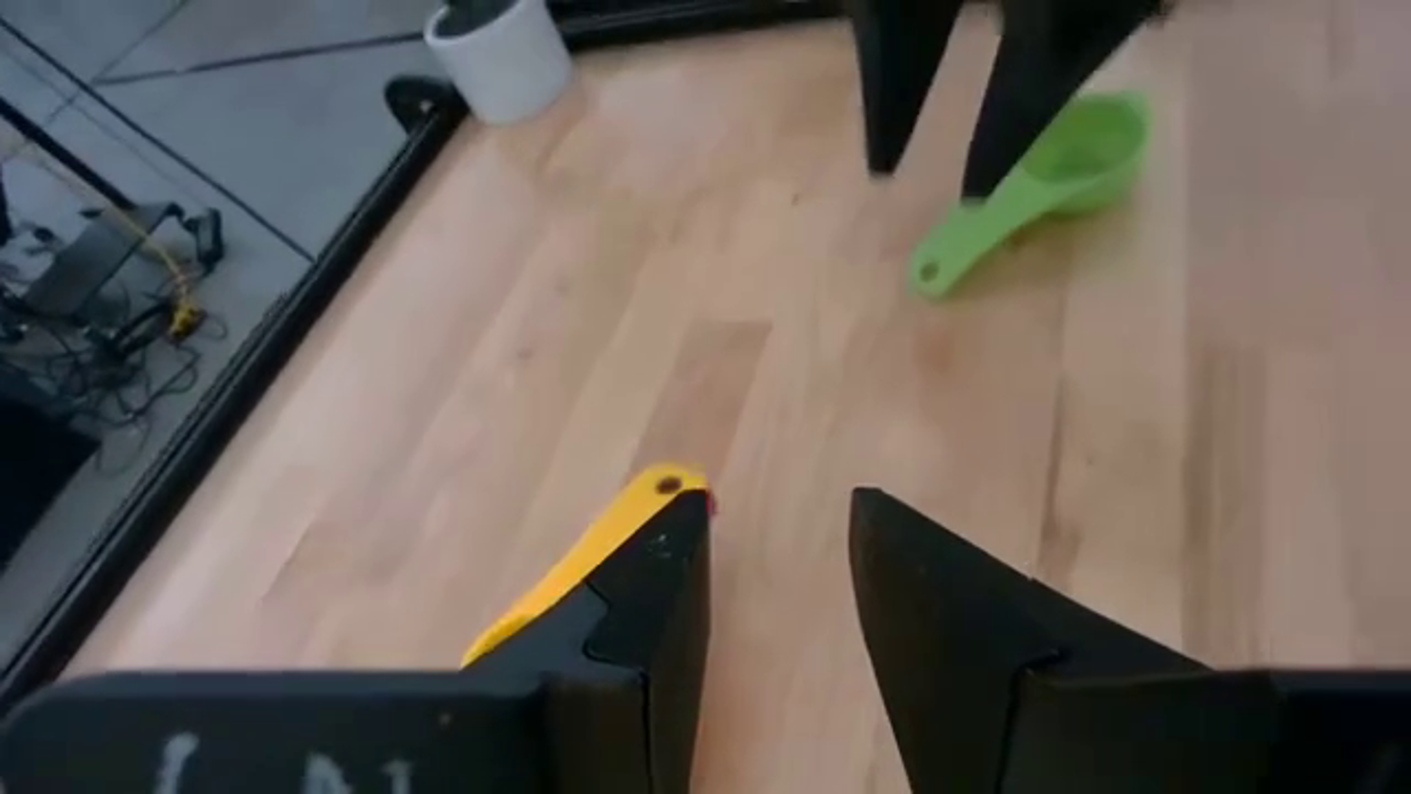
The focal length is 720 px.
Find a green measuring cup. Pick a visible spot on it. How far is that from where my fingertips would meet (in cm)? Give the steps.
Where the fingertips would meet: at (777, 529), depth ≈ 11.0 cm
Green measuring cup: at (1074, 173), depth ≈ 35.5 cm
Forward = object depth - fingertip depth = 35.5 - 11.0 = 24.5 cm
Right of the fingertips ≈ 17.2 cm
Down from the fingertips ≈ -13.5 cm
Straight-line distance = sqrt(forward^2 + right^2 + down^2) = sqrt(24.5^2 + 17.2^2 + (-13.5)^2) = 32.8 cm
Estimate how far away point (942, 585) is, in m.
0.073
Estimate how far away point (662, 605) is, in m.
0.068
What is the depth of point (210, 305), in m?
2.365
